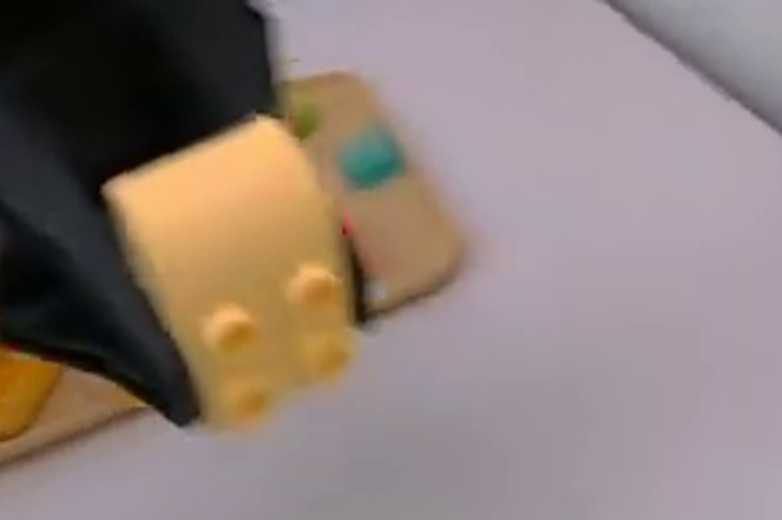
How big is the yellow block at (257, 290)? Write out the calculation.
Actual size ~ 4.5 cm
Endpoints: (191, 150), (302, 384)
Size in pixels = sqrt((302 - 191)**2 + (384 - 150)**2) = 259 px
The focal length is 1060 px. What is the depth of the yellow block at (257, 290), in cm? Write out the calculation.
Depth = focal length * actual size / size in pixels = 1060 * 4.5 / 259 = 18.4 cm
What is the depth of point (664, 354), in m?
0.490
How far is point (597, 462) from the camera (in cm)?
44.6
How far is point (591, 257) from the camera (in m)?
0.559
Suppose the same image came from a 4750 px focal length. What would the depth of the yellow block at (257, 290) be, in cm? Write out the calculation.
Depth = focal length * actual size / size in pixels = 4750 * 4.5 / 259 = 82.5 cm
